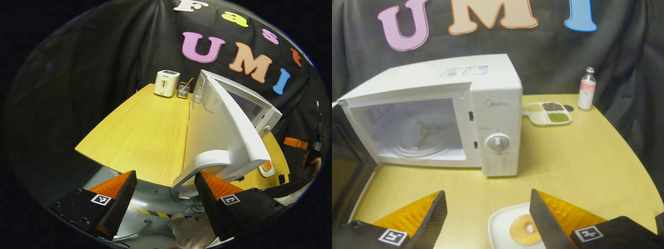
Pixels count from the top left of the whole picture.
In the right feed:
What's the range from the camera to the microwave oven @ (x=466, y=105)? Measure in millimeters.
300

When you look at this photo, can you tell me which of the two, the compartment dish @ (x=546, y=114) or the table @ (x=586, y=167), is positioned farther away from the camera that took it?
compartment dish

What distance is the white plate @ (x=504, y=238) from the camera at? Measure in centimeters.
25

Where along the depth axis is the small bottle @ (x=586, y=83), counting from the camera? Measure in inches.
22

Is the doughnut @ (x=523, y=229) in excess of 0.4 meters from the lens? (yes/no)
no

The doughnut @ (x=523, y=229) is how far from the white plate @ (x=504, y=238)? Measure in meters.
0.04

